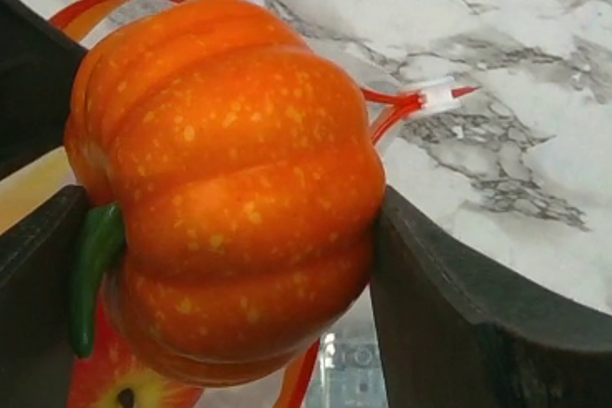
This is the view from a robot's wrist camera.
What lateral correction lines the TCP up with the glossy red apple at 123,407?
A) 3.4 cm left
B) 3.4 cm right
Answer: A)
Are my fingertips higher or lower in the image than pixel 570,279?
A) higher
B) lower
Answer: A)
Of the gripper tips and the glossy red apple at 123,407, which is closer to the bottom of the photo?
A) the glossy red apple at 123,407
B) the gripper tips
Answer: A)
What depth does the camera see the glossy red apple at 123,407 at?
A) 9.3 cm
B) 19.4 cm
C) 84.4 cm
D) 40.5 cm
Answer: B)
